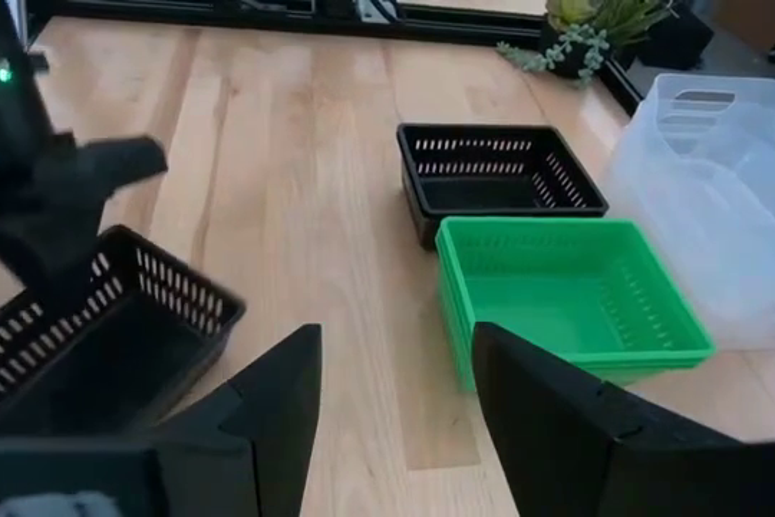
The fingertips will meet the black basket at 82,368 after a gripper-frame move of 183 mm left, 112 mm down and 156 mm forward.
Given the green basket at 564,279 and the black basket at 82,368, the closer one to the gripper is the black basket.
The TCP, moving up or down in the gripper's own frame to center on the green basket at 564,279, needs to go 90 mm down.
